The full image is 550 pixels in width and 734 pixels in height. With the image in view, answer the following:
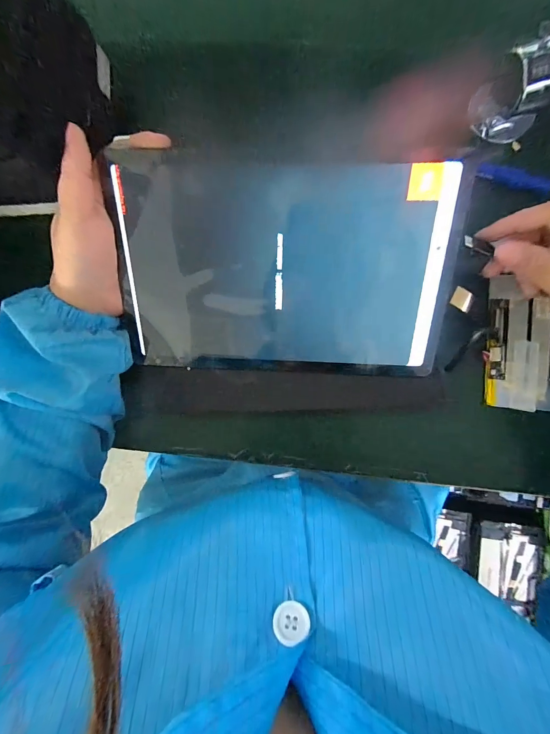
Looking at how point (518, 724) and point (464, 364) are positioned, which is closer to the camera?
point (518, 724)

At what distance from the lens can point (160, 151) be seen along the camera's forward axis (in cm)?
20.3

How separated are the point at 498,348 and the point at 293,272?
185mm

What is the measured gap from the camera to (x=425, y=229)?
210 mm

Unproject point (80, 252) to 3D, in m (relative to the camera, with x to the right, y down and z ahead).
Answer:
(-0.130, -0.077, 0.211)

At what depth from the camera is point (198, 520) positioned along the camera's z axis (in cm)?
24.5

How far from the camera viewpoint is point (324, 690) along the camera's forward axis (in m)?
0.14

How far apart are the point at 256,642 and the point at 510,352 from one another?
0.27m

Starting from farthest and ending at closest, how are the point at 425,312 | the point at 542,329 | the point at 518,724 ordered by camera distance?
1. the point at 542,329
2. the point at 425,312
3. the point at 518,724

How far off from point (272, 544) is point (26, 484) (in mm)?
188

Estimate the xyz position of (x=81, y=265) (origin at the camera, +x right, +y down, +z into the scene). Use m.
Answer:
(-0.131, -0.069, 0.215)

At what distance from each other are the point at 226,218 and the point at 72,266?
0.359 ft

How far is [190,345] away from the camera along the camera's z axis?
0.25 m

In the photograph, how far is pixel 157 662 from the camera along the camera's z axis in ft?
0.49

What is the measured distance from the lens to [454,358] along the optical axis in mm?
263

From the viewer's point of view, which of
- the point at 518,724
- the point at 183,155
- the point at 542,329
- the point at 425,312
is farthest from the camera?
the point at 542,329

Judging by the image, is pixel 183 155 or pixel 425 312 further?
pixel 425 312

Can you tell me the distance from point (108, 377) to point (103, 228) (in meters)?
0.11

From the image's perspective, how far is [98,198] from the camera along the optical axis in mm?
213

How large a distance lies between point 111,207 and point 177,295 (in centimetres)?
7.1

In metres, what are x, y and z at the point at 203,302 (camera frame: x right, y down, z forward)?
(-0.053, -0.048, 0.237)

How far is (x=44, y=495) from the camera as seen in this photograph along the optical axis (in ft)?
0.79

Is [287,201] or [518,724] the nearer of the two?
[518,724]
